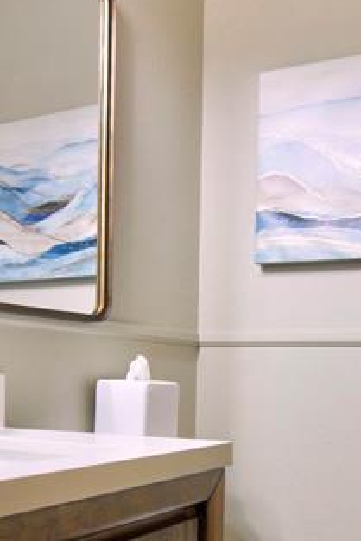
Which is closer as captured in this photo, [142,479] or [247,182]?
[142,479]

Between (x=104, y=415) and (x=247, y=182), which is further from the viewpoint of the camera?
(x=247, y=182)

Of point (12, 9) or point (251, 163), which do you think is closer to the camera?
point (12, 9)

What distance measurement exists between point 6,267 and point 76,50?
523 millimetres

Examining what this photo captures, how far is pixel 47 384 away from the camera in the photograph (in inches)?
58.3

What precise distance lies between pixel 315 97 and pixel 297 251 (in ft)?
1.28

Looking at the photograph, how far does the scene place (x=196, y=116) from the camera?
2073 mm

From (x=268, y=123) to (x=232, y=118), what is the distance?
0.46 ft

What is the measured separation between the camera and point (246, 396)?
1884mm

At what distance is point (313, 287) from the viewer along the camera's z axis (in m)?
1.82

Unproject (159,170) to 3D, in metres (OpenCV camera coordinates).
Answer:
(-0.05, -0.25, 1.89)

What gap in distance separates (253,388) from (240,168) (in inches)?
23.5

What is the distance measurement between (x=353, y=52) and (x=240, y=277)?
632 millimetres

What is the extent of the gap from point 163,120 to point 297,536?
1.12 meters

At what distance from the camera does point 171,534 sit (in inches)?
37.6

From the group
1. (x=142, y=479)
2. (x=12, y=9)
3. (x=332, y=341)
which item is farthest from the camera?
(x=332, y=341)

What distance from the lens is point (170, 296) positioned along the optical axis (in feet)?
6.21

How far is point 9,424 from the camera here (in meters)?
1.39

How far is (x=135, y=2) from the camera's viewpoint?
1854 mm

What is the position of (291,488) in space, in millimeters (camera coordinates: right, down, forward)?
(281, 559, 1773)

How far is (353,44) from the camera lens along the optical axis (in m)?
1.86

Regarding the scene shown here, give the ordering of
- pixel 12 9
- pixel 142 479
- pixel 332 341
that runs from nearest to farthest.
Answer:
pixel 142 479, pixel 12 9, pixel 332 341

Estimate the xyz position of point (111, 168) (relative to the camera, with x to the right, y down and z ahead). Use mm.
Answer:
(-147, -218, 1675)
